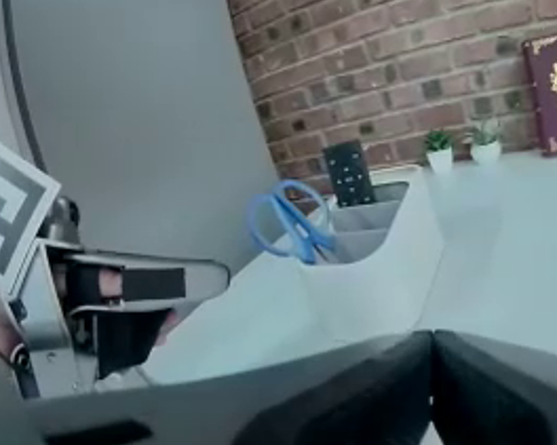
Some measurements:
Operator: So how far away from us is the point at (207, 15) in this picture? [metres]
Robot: 0.712 m
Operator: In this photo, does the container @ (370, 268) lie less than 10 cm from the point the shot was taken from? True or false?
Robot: False
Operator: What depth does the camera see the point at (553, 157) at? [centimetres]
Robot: 40.8 cm
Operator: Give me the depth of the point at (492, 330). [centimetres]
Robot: 21.2 cm
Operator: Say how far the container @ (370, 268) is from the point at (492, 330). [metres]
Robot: 0.113 m
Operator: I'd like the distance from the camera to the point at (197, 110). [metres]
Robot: 0.712 m
